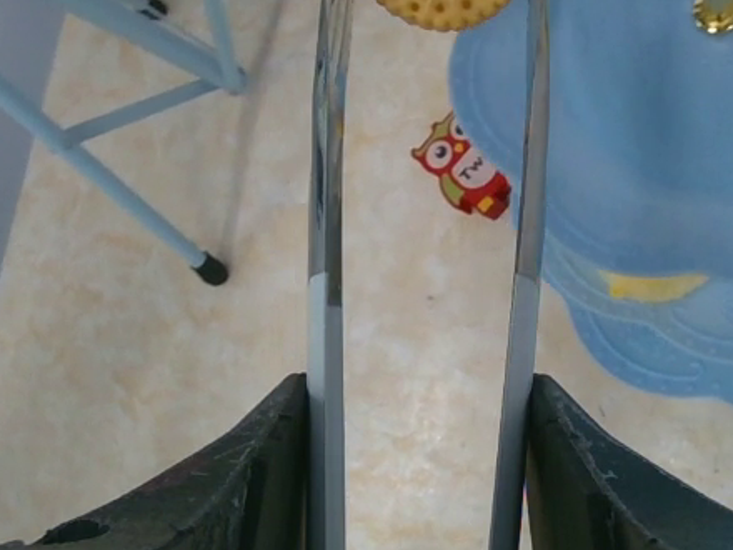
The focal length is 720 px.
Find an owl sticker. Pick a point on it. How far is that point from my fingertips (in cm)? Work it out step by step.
Where the fingertips would meet: at (424, 388), depth: about 14.9 cm
Owl sticker: at (475, 184), depth: about 43.6 cm
Ahead = object depth - fingertip depth = 43.6 - 14.9 = 28.7 cm
Right of the fingertips: about 2.3 cm
Down from the fingertips: about -8.3 cm
Distance = sqrt(ahead^2 + right^2 + down^2) = sqrt(28.7^2 + 2.3^2 + (-8.3)^2) = 30.0 cm
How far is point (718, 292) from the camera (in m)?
0.289
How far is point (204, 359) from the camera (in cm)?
54.5
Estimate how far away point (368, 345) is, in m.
0.479
